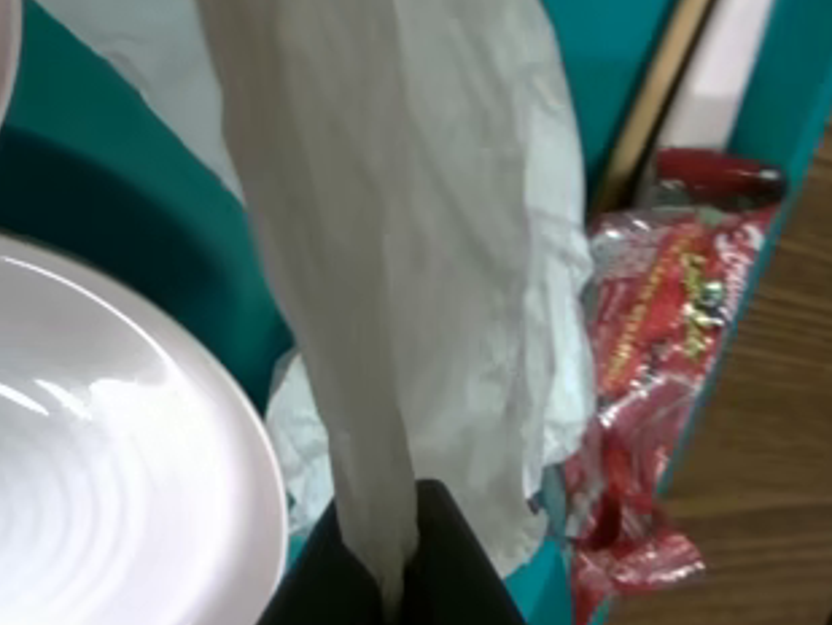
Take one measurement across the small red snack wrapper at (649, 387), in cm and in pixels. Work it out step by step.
Actual size ≈ 12.8 cm
Opposite edges: (601, 605), (702, 150)
Size in the image = √((702 − 601)² + (605 − 150)²) = 466 px
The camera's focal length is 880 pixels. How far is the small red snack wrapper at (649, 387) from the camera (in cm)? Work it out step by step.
Distance = focal length × actual size ÷ size in the image = 880 × 12.8 ÷ 466 = 24.2 cm
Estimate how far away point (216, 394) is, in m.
0.217
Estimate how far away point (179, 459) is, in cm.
23.1
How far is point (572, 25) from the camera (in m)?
0.211
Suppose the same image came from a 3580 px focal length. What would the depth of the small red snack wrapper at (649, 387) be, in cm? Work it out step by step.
Distance = focal length × actual size ÷ size in the image = 3580 × 12.8 ÷ 466 = 98.3 cm
